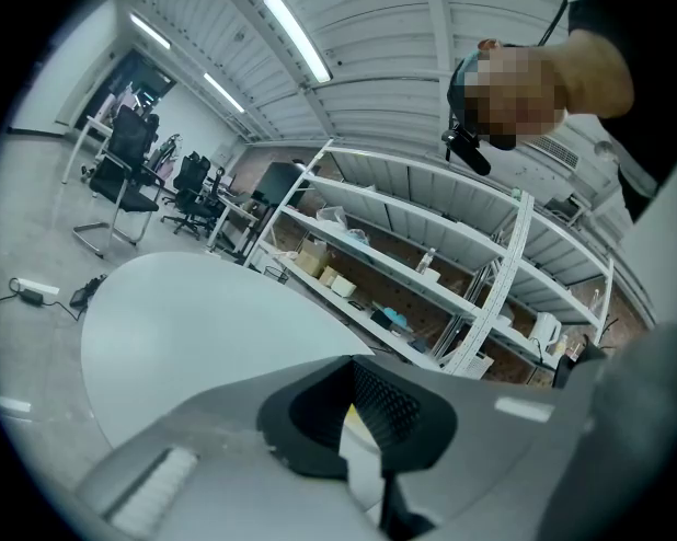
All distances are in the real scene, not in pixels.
Between point 429,221 and point 445,257, the distance is 1.7 feet.
The distance from the camera to point 224,139 comes out to 11.0 feet.
The estimated depth of point 445,257 from the camera is 4.4 feet.
Point 336,194 has a depth from the camera of 5.1 feet.
Between point 197,243 and point 429,221, the more distant from the lens is point 197,243.
Depth comparison of point 408,131 and point 226,156: the farther is point 226,156.
